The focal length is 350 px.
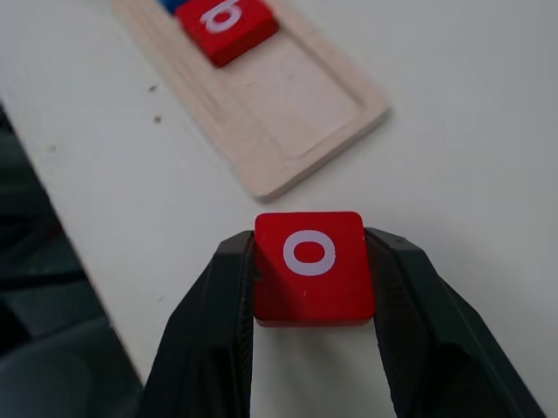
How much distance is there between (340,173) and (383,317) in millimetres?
67

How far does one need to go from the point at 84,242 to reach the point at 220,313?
0.103 m

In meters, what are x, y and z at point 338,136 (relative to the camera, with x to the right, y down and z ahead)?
(0.027, -0.027, 0.139)

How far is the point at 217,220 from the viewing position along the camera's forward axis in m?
0.138

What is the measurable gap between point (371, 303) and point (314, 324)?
1.6cm

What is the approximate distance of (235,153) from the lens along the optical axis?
0.144m

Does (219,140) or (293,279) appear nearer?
(293,279)

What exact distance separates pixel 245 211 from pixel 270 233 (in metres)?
0.040

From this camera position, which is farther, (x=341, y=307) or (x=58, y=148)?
(x=58, y=148)

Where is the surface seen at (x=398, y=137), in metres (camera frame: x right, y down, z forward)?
(0.051, -0.027, 0.140)

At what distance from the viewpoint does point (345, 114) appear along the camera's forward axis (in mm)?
142

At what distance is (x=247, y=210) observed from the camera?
138 mm

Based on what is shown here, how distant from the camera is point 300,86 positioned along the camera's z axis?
14.8 cm

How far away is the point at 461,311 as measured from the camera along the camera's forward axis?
6.4 cm

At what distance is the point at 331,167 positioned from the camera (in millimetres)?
138

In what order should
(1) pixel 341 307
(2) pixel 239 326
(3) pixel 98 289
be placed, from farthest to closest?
(3) pixel 98 289, (1) pixel 341 307, (2) pixel 239 326

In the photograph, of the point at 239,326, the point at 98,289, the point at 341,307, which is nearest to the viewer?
the point at 239,326

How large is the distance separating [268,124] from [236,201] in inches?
1.37

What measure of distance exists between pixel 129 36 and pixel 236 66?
6.0 cm

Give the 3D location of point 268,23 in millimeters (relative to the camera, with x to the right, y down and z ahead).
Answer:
(-1, -78, 151)

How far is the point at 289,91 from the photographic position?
148mm

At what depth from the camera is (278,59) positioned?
0.153m

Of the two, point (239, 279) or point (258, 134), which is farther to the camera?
point (258, 134)
